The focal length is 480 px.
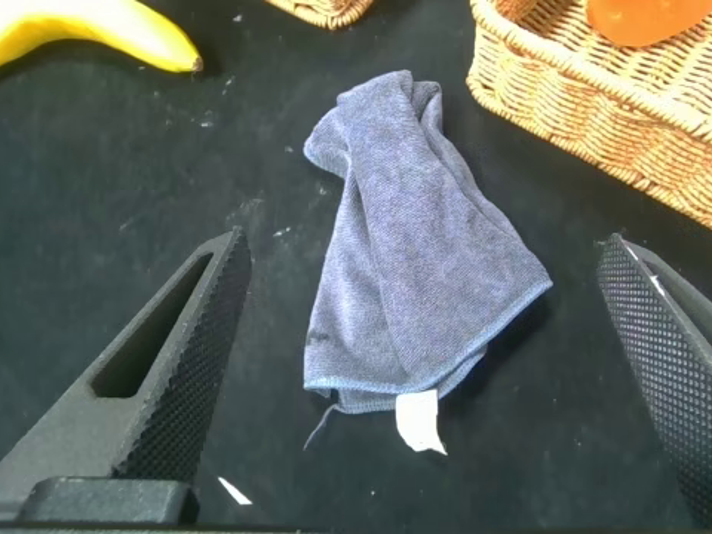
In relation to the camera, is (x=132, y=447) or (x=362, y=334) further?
(x=362, y=334)

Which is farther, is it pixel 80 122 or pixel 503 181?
pixel 80 122

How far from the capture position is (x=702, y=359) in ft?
0.266

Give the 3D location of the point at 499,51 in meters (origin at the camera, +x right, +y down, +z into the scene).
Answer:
(0.080, -0.121, 0.264)

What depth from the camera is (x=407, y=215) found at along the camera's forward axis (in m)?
0.252

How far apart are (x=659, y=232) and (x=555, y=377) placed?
0.336 feet

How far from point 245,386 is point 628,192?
247 mm

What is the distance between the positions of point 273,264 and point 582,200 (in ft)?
0.614

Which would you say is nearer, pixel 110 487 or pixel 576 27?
pixel 110 487

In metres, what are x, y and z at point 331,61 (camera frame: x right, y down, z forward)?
(-0.016, -0.143, 0.338)

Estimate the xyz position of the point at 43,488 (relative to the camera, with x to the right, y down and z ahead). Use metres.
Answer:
(-0.042, 0.030, 0.067)

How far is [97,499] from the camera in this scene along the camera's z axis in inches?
2.55

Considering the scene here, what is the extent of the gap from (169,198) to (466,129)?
198 millimetres

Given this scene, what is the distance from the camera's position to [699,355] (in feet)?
0.269

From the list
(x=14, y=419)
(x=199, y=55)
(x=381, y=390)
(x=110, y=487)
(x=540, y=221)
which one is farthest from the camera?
(x=199, y=55)

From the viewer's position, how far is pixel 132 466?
7.3 centimetres

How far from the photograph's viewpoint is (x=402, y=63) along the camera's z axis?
0.327m

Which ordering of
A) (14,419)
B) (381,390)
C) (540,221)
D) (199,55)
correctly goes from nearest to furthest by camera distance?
(381,390), (540,221), (14,419), (199,55)

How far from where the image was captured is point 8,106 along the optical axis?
37.7 centimetres

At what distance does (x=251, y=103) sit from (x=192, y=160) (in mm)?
57

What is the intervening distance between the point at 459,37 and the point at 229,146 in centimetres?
17.2

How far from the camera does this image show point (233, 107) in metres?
0.340

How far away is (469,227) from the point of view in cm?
25.9
